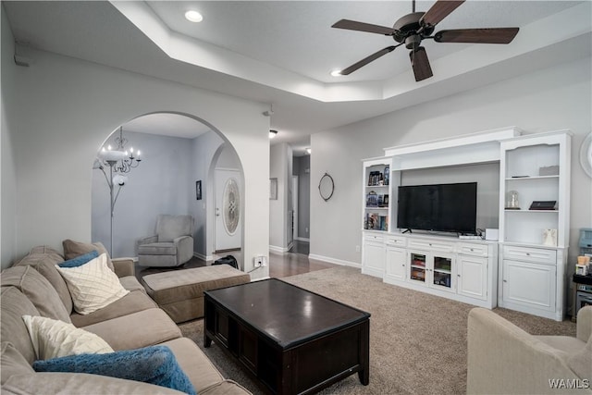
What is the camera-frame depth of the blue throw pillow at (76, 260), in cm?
240.1
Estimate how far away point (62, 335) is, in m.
1.104
